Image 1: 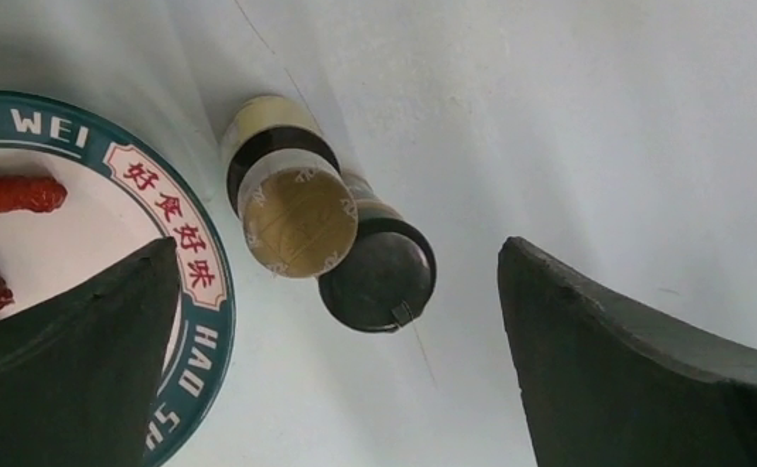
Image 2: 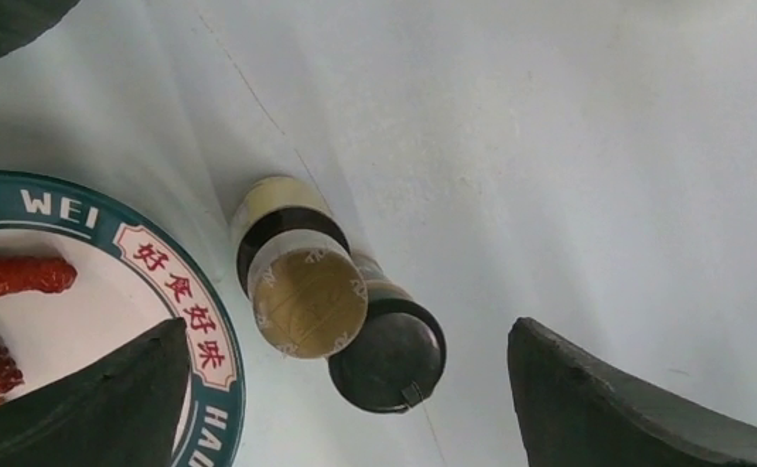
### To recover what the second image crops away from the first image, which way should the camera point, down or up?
Down.

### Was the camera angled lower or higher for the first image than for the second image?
Lower.

